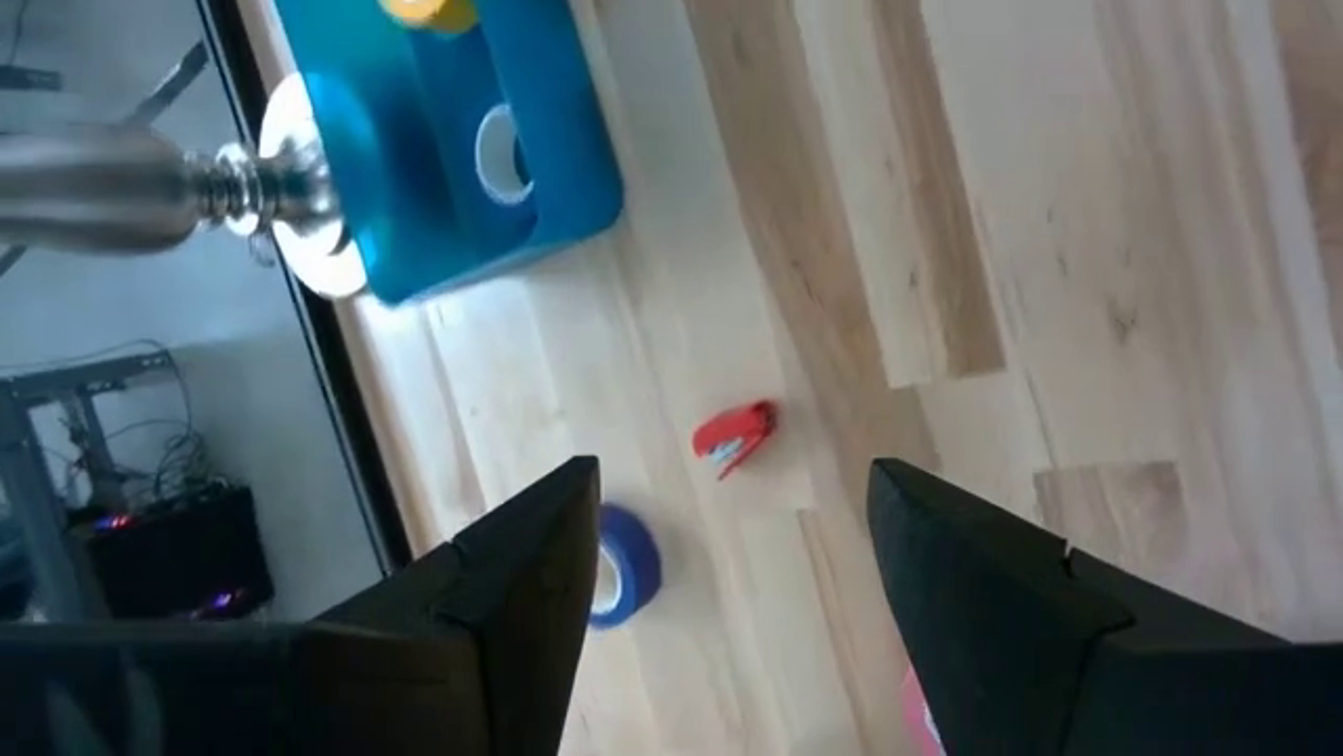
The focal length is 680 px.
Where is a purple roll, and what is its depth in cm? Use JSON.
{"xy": [624, 568], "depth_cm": 34.4}
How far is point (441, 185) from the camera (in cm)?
37.6
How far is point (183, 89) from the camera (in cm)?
222.7
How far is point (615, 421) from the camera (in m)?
0.355
